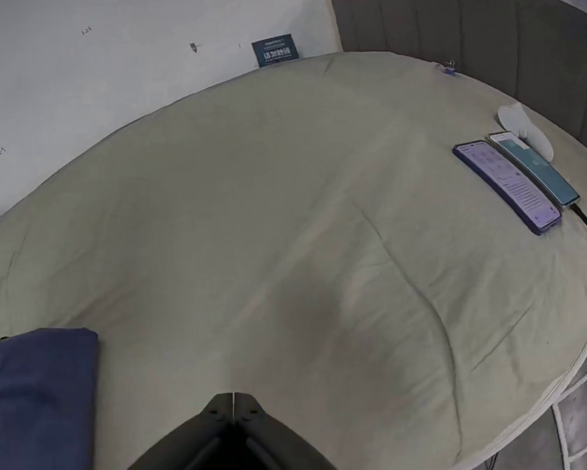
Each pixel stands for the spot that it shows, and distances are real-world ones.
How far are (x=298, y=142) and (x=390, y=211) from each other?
0.180 meters

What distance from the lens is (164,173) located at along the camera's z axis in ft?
1.261

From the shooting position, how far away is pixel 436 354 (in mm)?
157

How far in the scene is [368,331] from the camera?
0.175 m

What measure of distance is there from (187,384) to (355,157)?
305 mm

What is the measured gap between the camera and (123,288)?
228mm

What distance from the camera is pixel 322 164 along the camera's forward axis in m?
0.319

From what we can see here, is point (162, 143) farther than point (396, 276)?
Yes

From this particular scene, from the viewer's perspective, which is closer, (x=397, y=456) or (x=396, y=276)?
(x=397, y=456)

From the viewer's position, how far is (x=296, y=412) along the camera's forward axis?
0.465 feet

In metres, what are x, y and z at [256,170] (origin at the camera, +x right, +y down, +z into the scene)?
(-0.046, -0.085, 0.332)

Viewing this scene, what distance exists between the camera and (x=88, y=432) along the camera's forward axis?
4.84 inches

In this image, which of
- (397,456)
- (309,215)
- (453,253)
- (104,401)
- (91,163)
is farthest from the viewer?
(91,163)

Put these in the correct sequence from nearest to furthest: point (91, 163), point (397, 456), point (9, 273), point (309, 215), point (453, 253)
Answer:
point (397, 456)
point (453, 253)
point (309, 215)
point (9, 273)
point (91, 163)

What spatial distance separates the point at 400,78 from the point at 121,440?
74.8 centimetres

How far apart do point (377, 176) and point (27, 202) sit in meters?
1.158

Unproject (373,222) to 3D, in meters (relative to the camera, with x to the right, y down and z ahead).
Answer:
(0.076, -0.013, 0.244)

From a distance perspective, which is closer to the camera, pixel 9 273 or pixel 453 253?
pixel 453 253

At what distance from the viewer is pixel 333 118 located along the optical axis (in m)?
0.407

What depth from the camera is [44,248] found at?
0.323 meters

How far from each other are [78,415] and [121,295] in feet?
0.429

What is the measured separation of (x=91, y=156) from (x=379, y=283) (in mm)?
921

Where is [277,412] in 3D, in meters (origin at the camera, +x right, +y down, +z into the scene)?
(-0.006, 0.115, 0.143)
